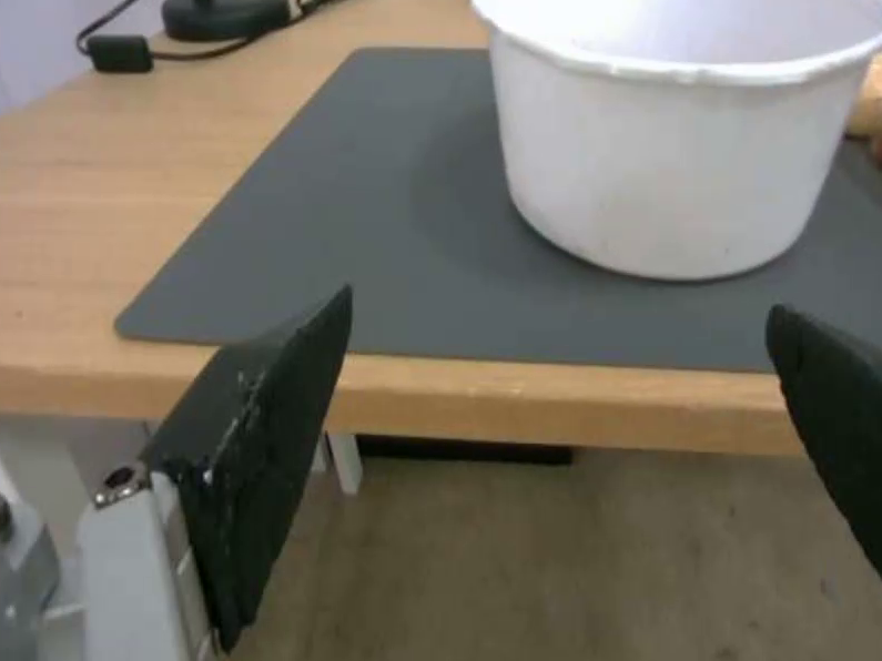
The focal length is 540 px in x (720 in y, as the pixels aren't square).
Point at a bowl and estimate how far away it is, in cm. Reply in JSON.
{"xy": [682, 108], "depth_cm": 23.2}
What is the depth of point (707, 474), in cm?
120.0
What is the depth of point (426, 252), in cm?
31.9
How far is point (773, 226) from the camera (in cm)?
28.3
